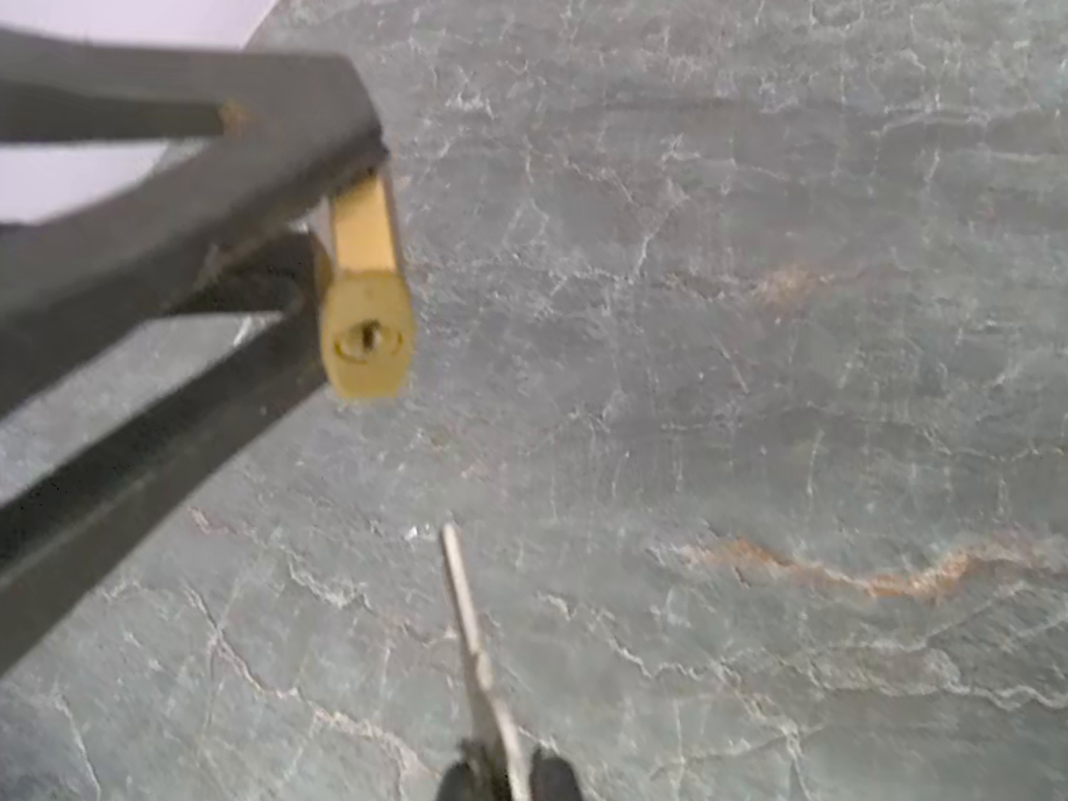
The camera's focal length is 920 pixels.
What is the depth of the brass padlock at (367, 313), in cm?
10.9
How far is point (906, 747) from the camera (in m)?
0.262
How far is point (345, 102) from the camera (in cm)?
11.1
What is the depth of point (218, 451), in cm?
11.9
